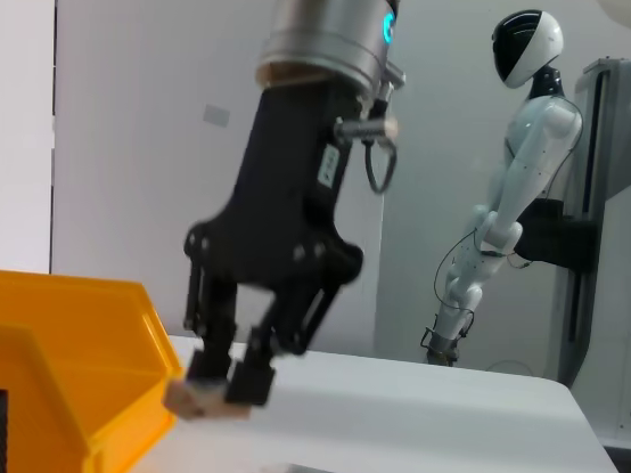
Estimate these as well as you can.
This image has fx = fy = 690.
<question>At what distance from the camera does the surface at (445, 241) appear?</question>
<answer>Approximately 2.31m</answer>
<question>depth of the white desk at pixel (453, 422)
If something is missing from the image, reply N/A.</question>
<answer>Approximately 0.57m</answer>
